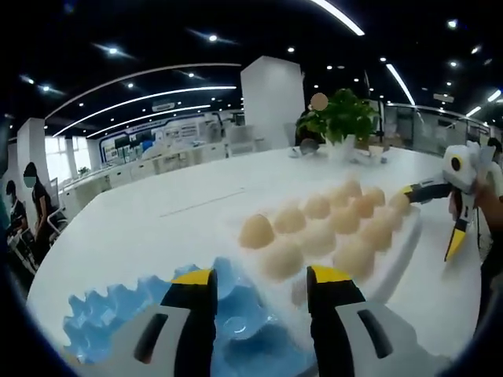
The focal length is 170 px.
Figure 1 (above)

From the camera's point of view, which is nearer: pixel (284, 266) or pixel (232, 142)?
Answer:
Pixel (284, 266).
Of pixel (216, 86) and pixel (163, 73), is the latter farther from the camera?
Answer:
No.
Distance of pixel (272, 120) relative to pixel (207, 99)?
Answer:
2.81 metres.
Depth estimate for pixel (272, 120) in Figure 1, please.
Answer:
3.08 metres.
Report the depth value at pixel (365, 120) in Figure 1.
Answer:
0.57 metres.
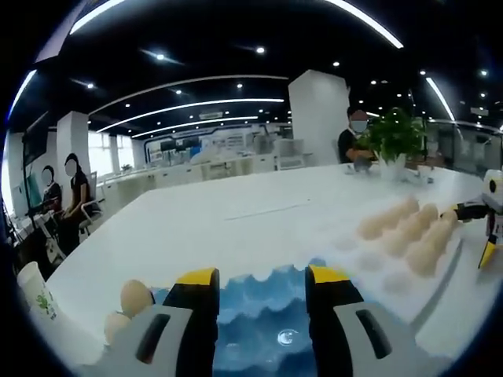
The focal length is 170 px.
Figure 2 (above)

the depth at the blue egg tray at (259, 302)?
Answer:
0.12 metres.
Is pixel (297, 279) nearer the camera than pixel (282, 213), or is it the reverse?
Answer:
Pixel (297, 279).
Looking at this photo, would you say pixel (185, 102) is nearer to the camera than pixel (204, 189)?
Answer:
No.
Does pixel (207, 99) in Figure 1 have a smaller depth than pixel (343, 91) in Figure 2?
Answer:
No.
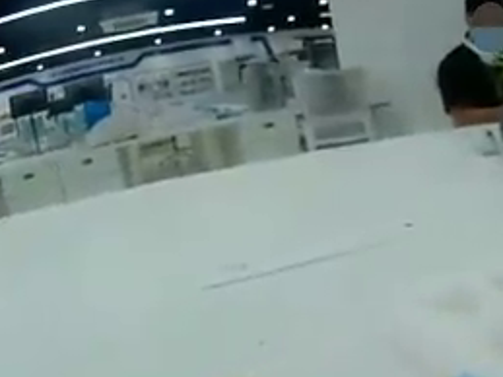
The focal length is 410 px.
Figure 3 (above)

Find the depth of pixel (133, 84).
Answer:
5.10 metres.
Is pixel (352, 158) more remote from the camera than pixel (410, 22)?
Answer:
No.
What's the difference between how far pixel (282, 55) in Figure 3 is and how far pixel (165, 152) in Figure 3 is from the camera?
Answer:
2.57 metres.
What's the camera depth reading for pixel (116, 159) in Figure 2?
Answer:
3.90 metres.
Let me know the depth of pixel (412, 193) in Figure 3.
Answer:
0.58 metres.
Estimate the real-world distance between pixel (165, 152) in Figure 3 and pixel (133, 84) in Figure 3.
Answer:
2.70 metres.
